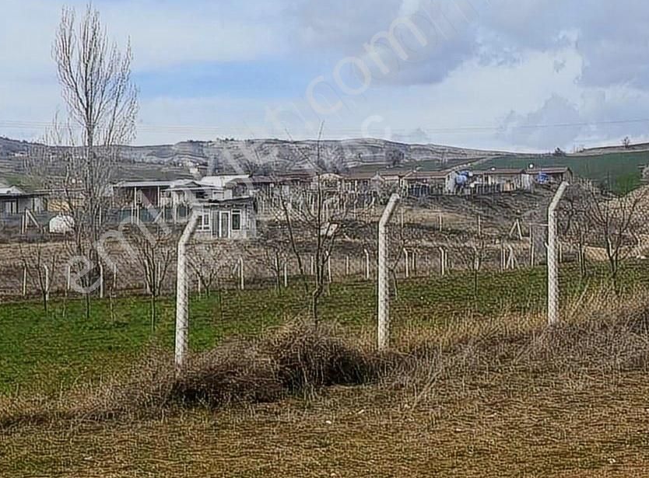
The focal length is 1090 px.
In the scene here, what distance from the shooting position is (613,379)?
10.3 m

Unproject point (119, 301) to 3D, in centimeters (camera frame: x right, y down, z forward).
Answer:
(-475, 146, 2514)

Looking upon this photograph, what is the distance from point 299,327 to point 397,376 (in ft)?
3.33

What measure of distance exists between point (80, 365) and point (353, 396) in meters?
5.70

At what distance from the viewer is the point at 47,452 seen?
7701mm

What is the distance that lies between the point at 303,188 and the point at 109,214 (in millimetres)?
21261

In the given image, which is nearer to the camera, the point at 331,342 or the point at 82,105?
the point at 331,342

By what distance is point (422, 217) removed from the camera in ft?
155

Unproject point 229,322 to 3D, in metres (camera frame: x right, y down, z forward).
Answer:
(-1.67, 1.46, 19.09)

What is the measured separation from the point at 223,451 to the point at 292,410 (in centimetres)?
156

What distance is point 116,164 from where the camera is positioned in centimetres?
4061

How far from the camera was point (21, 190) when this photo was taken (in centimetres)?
7272

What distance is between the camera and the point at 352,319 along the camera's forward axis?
17.4m

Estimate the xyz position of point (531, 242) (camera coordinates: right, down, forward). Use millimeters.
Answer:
(5864, 70, 31582)

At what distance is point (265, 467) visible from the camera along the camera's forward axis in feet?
23.6

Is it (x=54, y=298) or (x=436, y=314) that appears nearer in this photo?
(x=436, y=314)

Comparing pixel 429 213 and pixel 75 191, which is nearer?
pixel 75 191

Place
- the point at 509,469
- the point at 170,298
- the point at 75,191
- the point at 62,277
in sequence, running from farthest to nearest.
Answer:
1. the point at 75,191
2. the point at 62,277
3. the point at 170,298
4. the point at 509,469

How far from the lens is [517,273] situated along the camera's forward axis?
82.0 ft

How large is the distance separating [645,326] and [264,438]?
601cm

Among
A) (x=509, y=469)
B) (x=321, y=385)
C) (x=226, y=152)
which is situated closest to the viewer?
(x=509, y=469)

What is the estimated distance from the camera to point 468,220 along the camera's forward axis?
44593mm

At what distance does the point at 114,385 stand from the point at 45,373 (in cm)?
452
